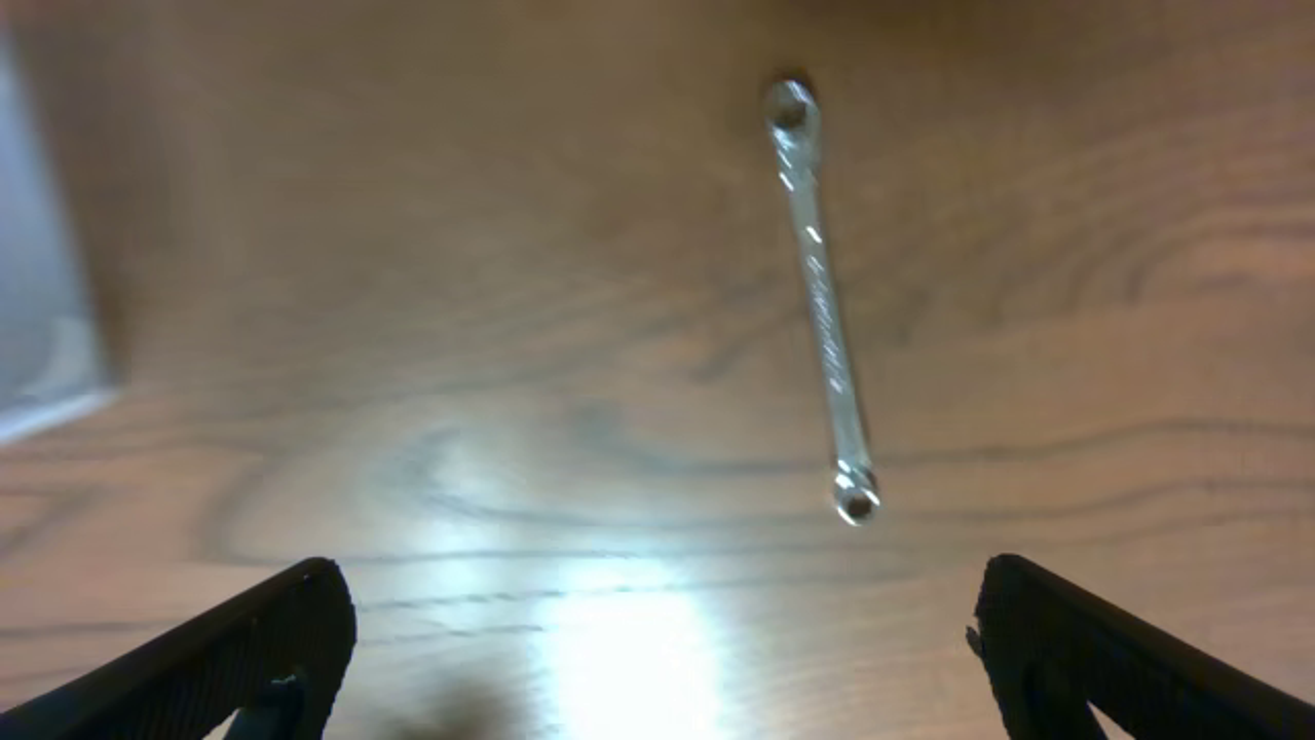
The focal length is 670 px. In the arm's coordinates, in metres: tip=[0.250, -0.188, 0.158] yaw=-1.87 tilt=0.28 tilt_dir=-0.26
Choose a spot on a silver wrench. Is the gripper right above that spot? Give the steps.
Silver wrench: at (792, 105)
Where the gripper would land: (657, 390)
Error right in the picture ≈ 0.048 m
Error up in the picture ≈ 0.106 m
Picture right, in the arm's axes = (cos(yaw), sin(yaw)) = (cos(-1.87), sin(-1.87)) = (-0.295, -0.956)
Picture up, in the arm's axes = (-sin(yaw), cos(yaw)) = (0.956, -0.295)
Move = error right × picture right + error up × picture up = 0.048 × (-0.295, -0.956) + 0.106 × (0.956, -0.295) = (0.087, -0.077) m
New position = tip + move = (0.250, -0.188) + (0.087, -0.077) = (0.337, -0.265) m
Distance to move = √(0.087² + (-0.077)²) = 0.116 m
Lined up (within 0.02 m)? 0.116 ≥ 0.02, so no
